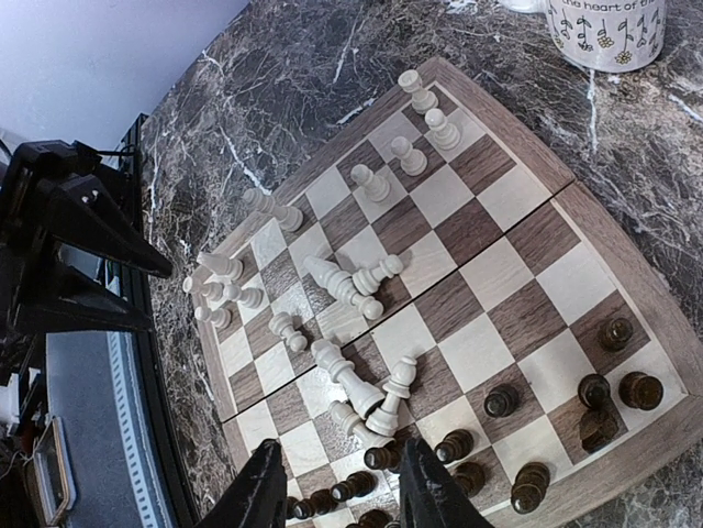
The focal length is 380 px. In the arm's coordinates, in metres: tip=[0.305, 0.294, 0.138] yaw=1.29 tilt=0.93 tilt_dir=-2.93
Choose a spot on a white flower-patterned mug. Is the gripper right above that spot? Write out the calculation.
White flower-patterned mug: pixel (606, 35)
Spot straight below the gripper: (449, 424)
Gap right in the picture ≈ 0.135 m
Gap up in the picture ≈ 0.196 m
Picture right, in the arm's axes = (cos(yaw), sin(yaw)) = (cos(1.29), sin(1.29)) = (0.277, 0.961)
Picture up, in the arm's axes = (-sin(yaw), cos(yaw)) = (-0.961, 0.277)
Move = gap right × picture right + gap up × picture up = 0.135 × (0.277, 0.961) + 0.196 × (-0.961, 0.277) = (-0.151, 0.184) m
New position = tip + move = (0.305, 0.294) + (-0.151, 0.184) = (0.154, 0.478) m
Length of the move = √((-0.151)² + 0.184²) = 0.238 m
Lined up (within 0.02 m)? 0.238 ≥ 0.02, so no
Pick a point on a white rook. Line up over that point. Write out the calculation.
White rook: pixel (289, 217)
Spot straight below the gripper: (449, 424)
Gap right in the picture ≈ -0.100 m
Gap up in the picture ≈ 0.136 m
Picture right, in the arm's axes = (cos(yaw), sin(yaw)) = (cos(1.29), sin(1.29)) = (0.277, 0.961)
Picture up, in the arm's axes = (-sin(yaw), cos(yaw)) = (-0.961, 0.277)
Move = gap right × picture right + gap up × picture up = -0.100 × (0.277, 0.961) + 0.136 × (-0.961, 0.277) = (-0.158, -0.058) m
New position = tip + move = (0.305, 0.294) + (-0.158, -0.058) = (0.147, 0.236) m
Length of the move = √((-0.158)² + (-0.058)²) = 0.168 m
Already lined up (within 0.02 m)? 0.168 ≥ 0.02, so no
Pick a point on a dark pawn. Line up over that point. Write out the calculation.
Dark pawn: pixel (528, 492)
Spot straight below the gripper: (449, 424)
Gap right in the picture ≈ 0.044 m
Gap up in the picture ≈ -0.027 m
Picture right, in the arm's axes = (cos(yaw), sin(yaw)) = (cos(1.29), sin(1.29)) = (0.277, 0.961)
Picture up, in the arm's axes = (-sin(yaw), cos(yaw)) = (-0.961, 0.277)
Move = gap right × picture right + gap up × picture up = 0.044 × (0.277, 0.961) + (-0.027) × (-0.961, 0.277) = (0.038, 0.035) m
New position = tip + move = (0.305, 0.294) + (0.038, 0.035) = (0.343, 0.329) m
Length of the move = √(0.038² + 0.035²) = 0.052 m
Already lined up (within 0.02 m)? 0.052 ≥ 0.02, so no
